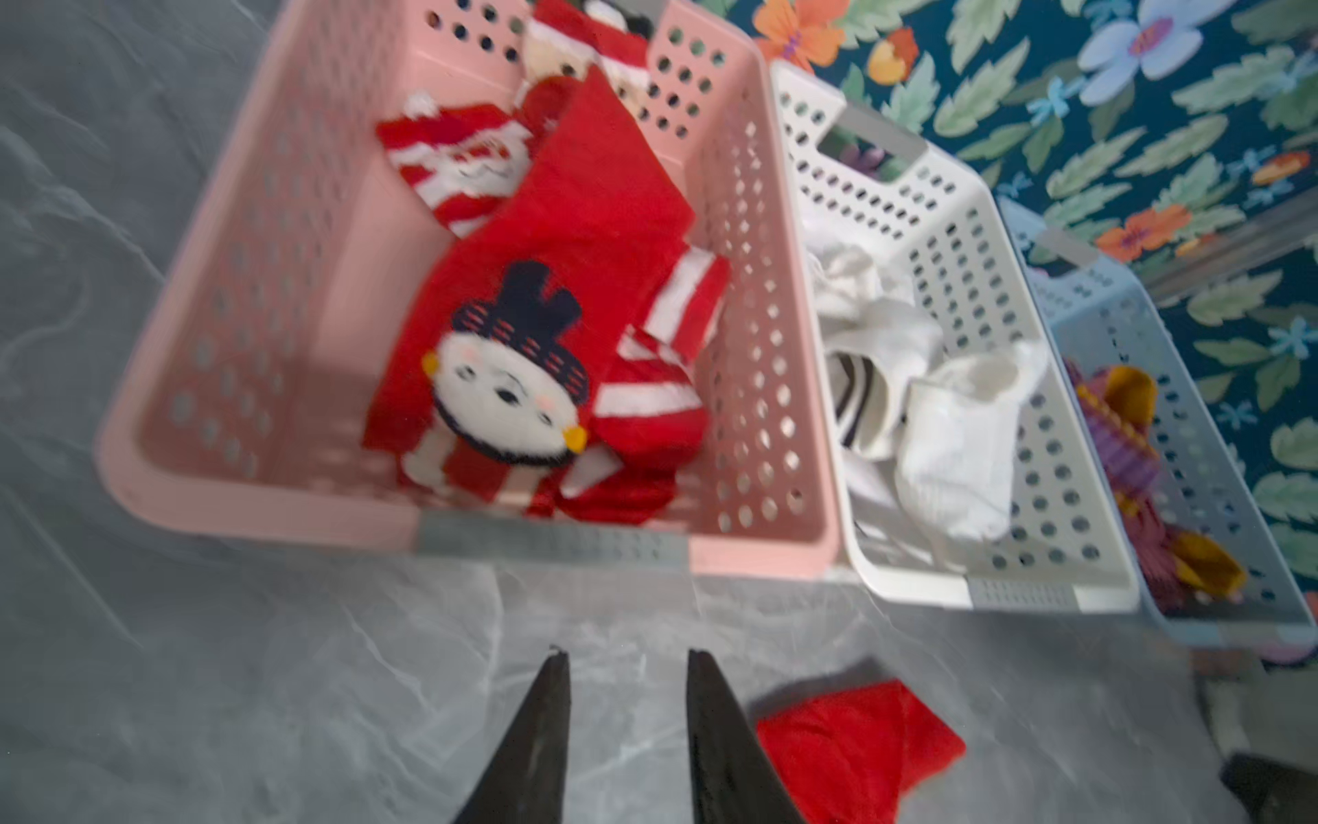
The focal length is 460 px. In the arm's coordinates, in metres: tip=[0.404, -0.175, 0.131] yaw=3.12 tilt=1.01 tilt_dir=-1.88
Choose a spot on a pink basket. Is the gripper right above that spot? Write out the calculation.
Pink basket: pixel (285, 213)
Where the gripper would land: (521, 673)
Offset right in the image ≈ -0.110 m
Offset up in the image ≈ 0.134 m
Image right, in the arm's axes = (cos(yaw), sin(yaw)) = (cos(3.12), sin(3.12)) = (-1.000, 0.022)
Image up, in the arm's axes = (-sin(yaw), cos(yaw)) = (-0.022, -1.000)
Move = offset right × image right + offset up × image up = -0.110 × (-1.000, 0.022) + 0.134 × (-0.022, -1.000) = (0.107, -0.136) m
New position = tip + move = (0.404, -0.175) + (0.107, -0.136) = (0.511, -0.311) m
Length of the move = √(0.107² + (-0.136)²) = 0.173 m
Lined up (within 0.02 m)? 0.173 ≥ 0.02, so no
